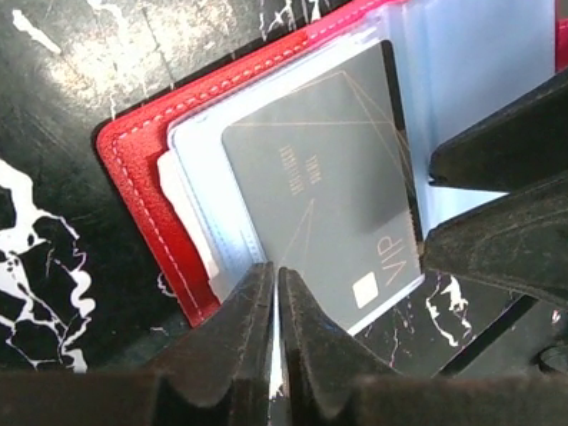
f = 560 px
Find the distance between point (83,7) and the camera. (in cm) about 11.3 centimetres
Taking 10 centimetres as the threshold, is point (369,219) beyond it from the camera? yes
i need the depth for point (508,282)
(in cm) about 14.9 centimetres
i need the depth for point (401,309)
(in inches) about 8.6 inches
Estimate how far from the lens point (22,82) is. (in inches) about 4.4 inches
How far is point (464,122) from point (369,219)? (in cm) about 4.6 centimetres
